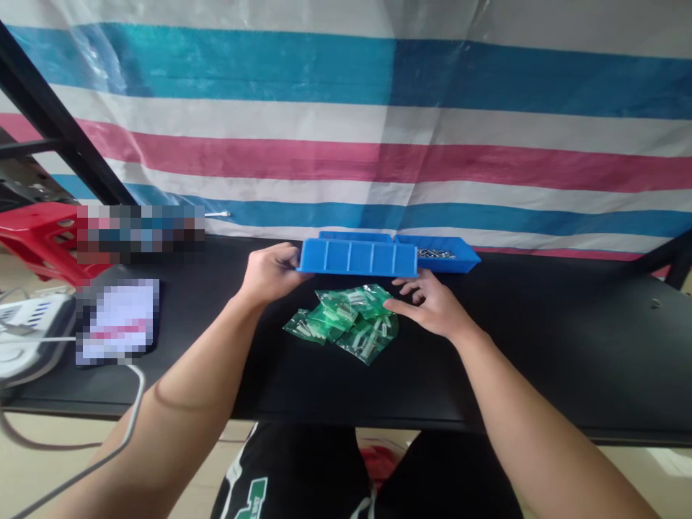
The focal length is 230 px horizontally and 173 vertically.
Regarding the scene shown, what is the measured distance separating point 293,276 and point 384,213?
27.9 centimetres

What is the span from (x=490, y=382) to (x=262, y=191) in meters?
0.48

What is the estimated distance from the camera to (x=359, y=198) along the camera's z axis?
16.82 inches

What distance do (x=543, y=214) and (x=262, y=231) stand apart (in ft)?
1.91

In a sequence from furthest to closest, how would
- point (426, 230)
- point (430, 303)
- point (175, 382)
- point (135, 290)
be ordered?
1. point (426, 230)
2. point (135, 290)
3. point (430, 303)
4. point (175, 382)

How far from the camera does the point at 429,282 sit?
0.31 metres

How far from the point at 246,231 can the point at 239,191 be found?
128 millimetres

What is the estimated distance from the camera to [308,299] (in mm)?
432

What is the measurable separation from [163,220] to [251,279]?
13.77 inches

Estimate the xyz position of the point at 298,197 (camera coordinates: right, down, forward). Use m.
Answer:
(-0.088, -0.151, 0.420)

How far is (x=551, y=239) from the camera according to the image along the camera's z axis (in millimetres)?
544

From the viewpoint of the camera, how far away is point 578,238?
0.55m

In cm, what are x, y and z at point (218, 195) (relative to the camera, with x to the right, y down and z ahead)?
(-23.2, -15.5, 41.0)

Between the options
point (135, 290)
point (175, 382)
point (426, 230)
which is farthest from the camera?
point (426, 230)

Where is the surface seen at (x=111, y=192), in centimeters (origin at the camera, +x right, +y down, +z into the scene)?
(-42.9, -16.2, 40.4)

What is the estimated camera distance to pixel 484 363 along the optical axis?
0.26 metres

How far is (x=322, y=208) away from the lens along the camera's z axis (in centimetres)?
45.3

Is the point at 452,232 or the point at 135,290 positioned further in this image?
the point at 452,232

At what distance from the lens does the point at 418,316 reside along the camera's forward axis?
0.28 meters

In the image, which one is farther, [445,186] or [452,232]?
[452,232]

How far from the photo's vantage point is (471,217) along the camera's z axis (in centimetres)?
50.1

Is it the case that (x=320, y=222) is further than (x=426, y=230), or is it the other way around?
(x=426, y=230)

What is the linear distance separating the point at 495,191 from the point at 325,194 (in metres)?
0.32
